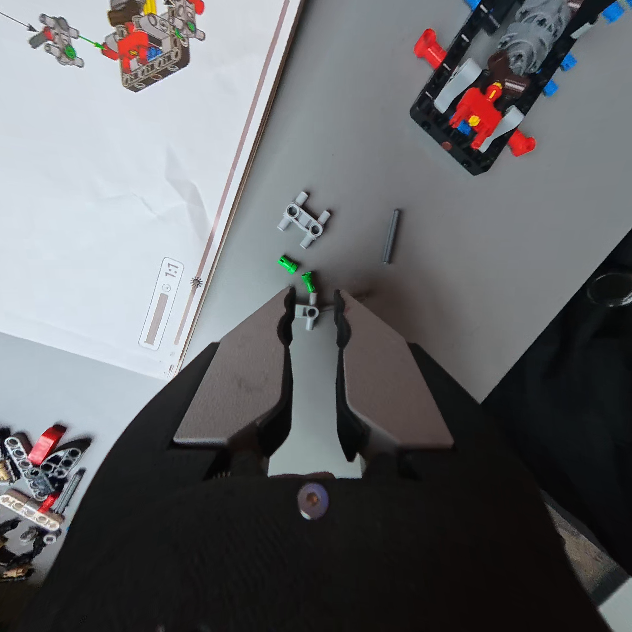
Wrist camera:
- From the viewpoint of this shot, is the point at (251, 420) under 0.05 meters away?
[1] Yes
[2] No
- [2]
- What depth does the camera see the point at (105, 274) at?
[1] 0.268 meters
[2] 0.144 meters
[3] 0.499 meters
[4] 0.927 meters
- [2]
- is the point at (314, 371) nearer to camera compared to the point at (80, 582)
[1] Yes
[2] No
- [2]
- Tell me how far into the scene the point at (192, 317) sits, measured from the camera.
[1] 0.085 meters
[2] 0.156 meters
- [2]
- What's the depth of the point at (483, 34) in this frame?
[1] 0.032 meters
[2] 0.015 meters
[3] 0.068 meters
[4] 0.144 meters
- [4]
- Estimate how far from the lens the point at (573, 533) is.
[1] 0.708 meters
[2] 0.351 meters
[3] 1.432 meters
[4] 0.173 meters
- [3]
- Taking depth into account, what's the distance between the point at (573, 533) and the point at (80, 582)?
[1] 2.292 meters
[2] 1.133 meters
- [1]
